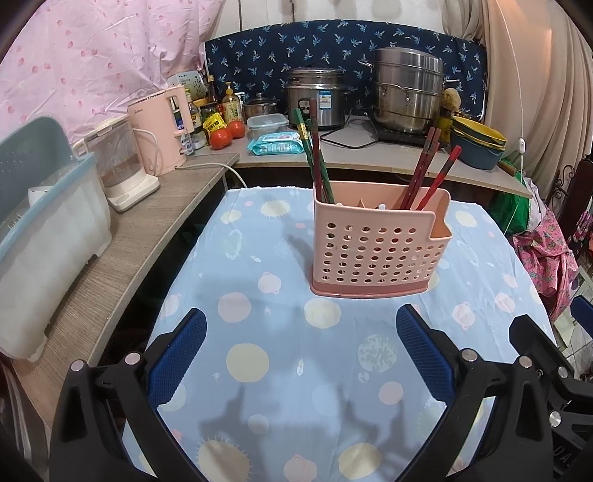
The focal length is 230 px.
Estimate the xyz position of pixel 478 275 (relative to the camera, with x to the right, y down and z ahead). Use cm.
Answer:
(32.8, 6.3, 32.4)

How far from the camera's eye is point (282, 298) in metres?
0.320

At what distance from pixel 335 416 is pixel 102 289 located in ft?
1.268

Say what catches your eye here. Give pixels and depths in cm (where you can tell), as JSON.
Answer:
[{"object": "rice cooker", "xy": [318, 95]}, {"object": "pink kettle", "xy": [162, 130], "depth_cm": 52.1}, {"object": "pink perforated utensil holder", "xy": [374, 243], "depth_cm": 25.6}, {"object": "stacked steel steamer", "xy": [408, 92], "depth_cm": 60.7}, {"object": "desk", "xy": [269, 318], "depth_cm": 29.7}]

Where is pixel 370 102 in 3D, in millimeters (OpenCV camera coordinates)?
(373, -703, 986)

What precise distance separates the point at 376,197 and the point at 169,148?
588 millimetres

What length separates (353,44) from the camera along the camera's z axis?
762 millimetres

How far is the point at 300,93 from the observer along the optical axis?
756mm

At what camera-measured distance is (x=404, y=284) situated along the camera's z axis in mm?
305

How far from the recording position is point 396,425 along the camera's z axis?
0.595ft

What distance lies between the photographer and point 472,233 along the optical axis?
1.347ft

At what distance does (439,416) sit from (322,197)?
12.16 inches

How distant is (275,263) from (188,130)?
488mm

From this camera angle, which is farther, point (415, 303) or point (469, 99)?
point (469, 99)

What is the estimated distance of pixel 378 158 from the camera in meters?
0.636

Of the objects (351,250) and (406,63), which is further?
(406,63)

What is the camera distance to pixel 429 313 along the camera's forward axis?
0.284m
